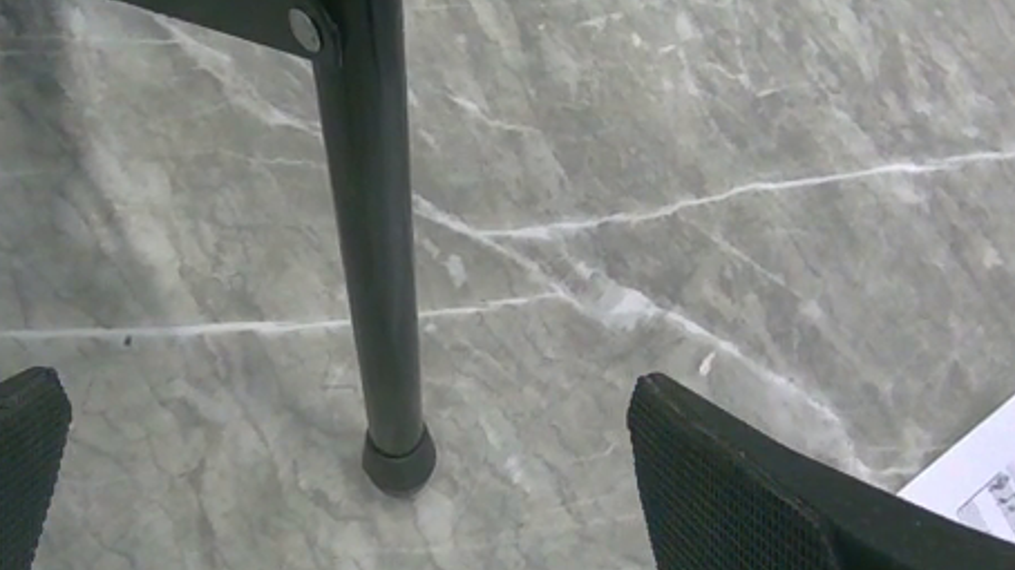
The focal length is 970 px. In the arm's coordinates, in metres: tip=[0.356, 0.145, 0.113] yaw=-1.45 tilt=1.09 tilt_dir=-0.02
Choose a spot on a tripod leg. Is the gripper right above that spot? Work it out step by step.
Tripod leg: pixel (370, 155)
Spot straight below the gripper: (243, 426)
Gap right in the image: about 0.001 m
Gap up in the image: about 0.035 m
Image right, in the arm's axes = (cos(yaw), sin(yaw)) = (cos(-1.45), sin(-1.45)) = (0.121, -0.993)
Image up, in the arm's axes = (-sin(yaw), cos(yaw)) = (0.993, 0.121)
Move = gap right * image right + gap up * image up = 0.001 * (0.121, -0.993) + 0.035 * (0.993, 0.121) = (0.035, 0.003) m
New position = tip + move = (0.356, 0.145) + (0.035, 0.003) = (0.391, 0.148) m
Length of the move = sqrt(0.035^2 + 0.003^2) = 0.035 m
Lined up (within 0.02 m)? 0.035 >= 0.02, so no
